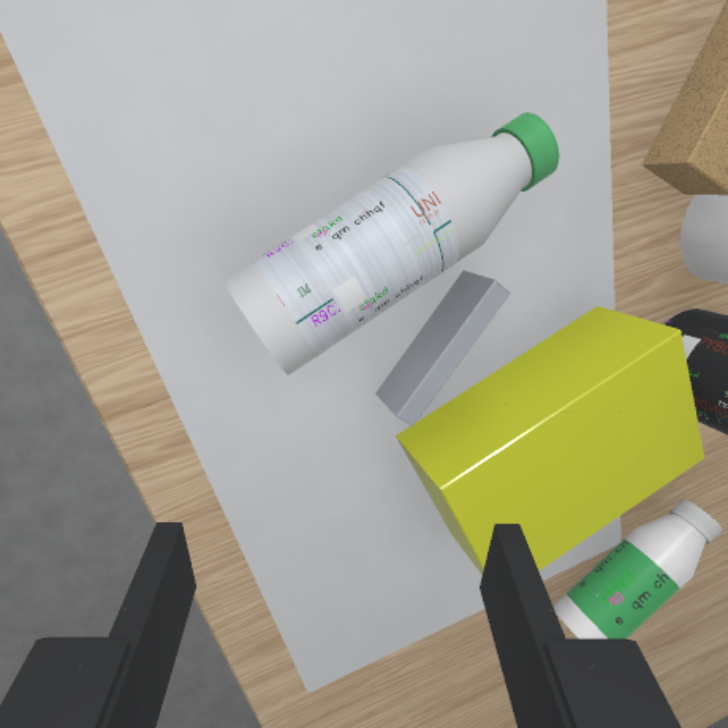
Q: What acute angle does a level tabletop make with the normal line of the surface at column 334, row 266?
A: 65 degrees
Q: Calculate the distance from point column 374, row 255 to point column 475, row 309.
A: 2.6 inches
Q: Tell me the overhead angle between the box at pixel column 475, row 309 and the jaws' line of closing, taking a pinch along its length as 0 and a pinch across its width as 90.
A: 54 degrees
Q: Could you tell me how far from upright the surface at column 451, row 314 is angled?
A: 0 degrees
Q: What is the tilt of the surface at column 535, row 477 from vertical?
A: 90 degrees
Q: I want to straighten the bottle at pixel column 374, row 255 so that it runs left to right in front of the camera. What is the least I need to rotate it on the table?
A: 29 degrees
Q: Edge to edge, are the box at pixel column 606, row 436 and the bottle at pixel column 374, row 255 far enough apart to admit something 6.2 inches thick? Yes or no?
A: No
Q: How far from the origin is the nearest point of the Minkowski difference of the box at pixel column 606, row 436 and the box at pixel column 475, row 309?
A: 0.8 inches
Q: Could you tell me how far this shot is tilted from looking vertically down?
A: 27 degrees
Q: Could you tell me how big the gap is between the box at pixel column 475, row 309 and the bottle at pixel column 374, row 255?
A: 0.7 inches
